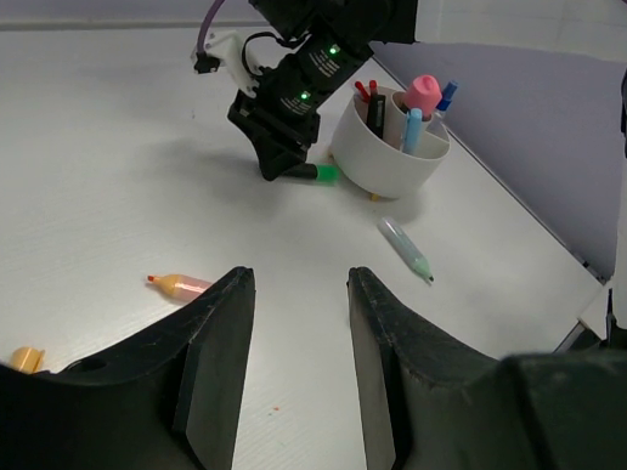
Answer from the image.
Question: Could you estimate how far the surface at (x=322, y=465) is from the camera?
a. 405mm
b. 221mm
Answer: a

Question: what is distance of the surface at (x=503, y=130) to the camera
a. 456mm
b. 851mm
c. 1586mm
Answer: b

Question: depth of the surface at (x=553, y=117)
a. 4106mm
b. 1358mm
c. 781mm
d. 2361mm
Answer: c

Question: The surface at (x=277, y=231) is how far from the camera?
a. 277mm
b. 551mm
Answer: b

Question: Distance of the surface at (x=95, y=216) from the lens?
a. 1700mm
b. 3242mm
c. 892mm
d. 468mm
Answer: d

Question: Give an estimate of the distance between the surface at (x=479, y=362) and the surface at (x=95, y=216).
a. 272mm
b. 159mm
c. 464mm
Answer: c

